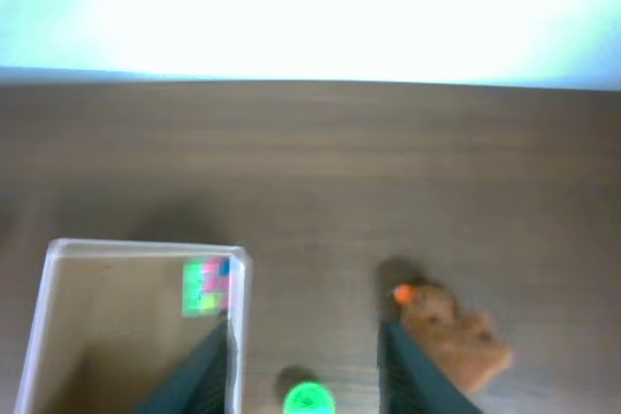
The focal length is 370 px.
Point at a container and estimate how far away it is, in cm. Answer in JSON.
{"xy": [121, 323], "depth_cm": 44.9}
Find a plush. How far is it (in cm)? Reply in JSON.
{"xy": [451, 332], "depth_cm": 38.3}
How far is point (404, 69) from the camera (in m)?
0.545
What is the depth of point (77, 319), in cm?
43.4
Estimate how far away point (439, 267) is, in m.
0.476
